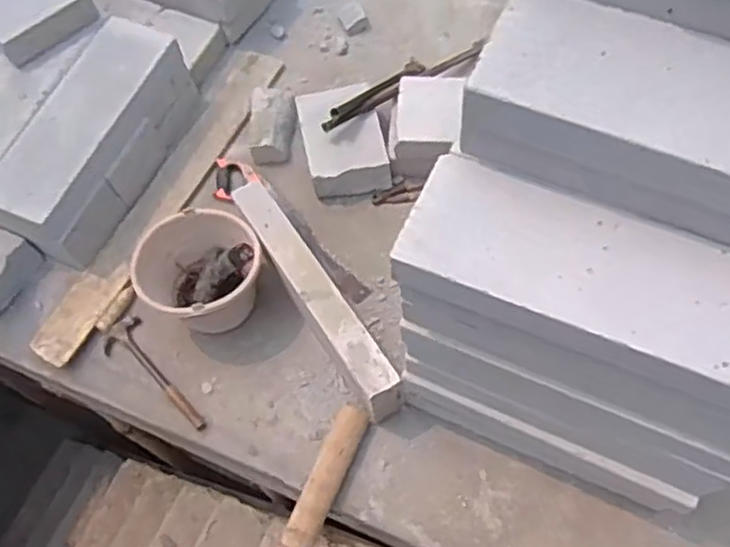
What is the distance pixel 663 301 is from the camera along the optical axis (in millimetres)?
932

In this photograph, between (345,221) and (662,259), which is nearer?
(662,259)

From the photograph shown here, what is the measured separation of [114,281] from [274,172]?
1.550ft

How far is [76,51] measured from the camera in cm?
175.2

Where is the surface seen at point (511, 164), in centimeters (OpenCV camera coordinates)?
(20.8, -14.8, 101.6)

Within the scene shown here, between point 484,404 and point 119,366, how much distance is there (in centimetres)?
85.4

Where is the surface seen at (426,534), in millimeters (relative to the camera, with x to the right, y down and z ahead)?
(130, 553, 1422)

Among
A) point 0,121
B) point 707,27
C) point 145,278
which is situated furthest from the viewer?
point 0,121

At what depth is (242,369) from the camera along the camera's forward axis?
1.599m

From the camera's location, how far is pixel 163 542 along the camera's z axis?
7.503 ft

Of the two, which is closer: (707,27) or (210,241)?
(707,27)

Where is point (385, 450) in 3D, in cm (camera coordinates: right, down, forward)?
(4.4, 39.0, 149.2)

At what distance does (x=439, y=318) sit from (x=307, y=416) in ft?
1.861

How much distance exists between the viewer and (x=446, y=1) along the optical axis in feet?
6.542

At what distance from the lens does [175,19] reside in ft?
6.476

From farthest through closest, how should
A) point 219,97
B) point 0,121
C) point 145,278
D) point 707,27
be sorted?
point 219,97
point 0,121
point 145,278
point 707,27

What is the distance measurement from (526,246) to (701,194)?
0.228m

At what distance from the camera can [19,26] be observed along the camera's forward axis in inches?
67.28

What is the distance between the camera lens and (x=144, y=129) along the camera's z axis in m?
1.760

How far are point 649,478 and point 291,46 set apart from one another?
142.1 cm

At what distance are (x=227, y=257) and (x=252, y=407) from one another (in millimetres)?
336

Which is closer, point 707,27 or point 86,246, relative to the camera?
point 707,27

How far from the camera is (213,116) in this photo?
73.90 inches
